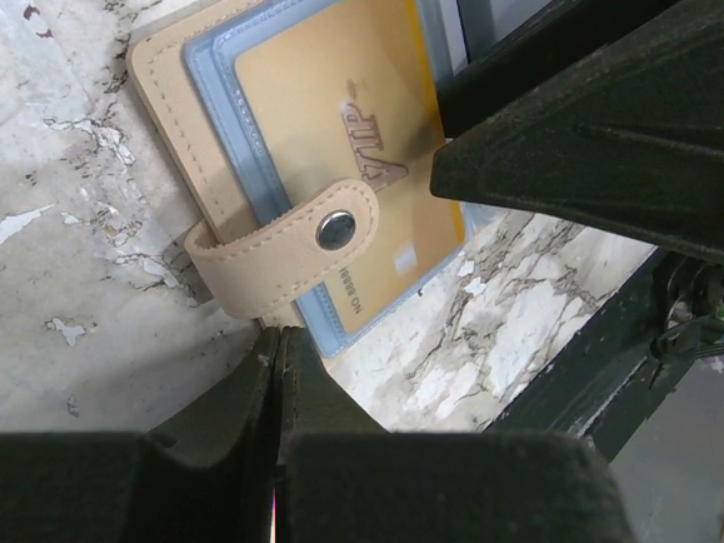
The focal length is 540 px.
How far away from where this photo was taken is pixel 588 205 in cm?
13.6

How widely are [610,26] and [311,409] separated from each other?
12.0 centimetres

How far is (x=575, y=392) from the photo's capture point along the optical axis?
11.72 inches

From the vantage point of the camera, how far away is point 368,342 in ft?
0.594

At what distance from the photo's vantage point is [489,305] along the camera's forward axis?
222 millimetres

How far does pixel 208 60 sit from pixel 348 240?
49mm

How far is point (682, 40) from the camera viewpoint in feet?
0.351

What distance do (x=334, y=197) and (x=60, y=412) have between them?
0.262ft

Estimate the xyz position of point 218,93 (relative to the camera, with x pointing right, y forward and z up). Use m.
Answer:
(-0.032, 0.116, 0.039)

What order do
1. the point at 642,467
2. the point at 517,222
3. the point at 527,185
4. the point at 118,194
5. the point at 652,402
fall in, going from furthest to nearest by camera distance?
the point at 642,467 → the point at 652,402 → the point at 517,222 → the point at 527,185 → the point at 118,194

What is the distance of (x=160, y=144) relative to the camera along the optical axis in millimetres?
118

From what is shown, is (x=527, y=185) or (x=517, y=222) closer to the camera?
(x=527, y=185)

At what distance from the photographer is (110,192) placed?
11.3 cm

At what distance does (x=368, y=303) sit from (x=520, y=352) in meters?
0.112

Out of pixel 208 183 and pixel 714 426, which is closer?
pixel 208 183

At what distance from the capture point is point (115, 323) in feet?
0.400

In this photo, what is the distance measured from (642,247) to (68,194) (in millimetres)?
286

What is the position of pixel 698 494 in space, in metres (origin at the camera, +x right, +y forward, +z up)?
(0.309, 0.529, -0.206)

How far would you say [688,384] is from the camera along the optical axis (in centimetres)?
41.4

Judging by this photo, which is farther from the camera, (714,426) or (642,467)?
(714,426)

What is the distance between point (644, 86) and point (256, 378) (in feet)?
0.320

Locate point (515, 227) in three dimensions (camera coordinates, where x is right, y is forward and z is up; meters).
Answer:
(0.060, 0.220, 0.018)

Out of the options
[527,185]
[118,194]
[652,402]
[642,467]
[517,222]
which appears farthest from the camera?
[642,467]
